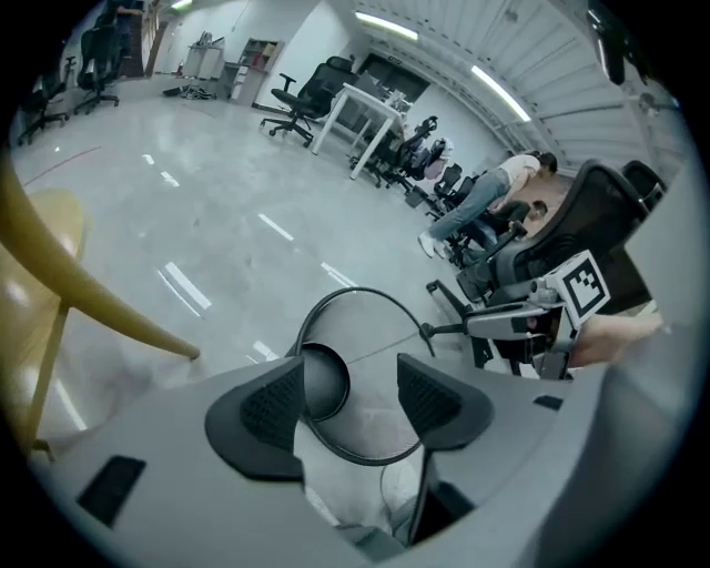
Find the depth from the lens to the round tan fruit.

This image doesn't seem to have a round tan fruit in it.

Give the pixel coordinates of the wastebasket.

(355, 321)

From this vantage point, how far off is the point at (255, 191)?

Estimated at 64.5 centimetres.

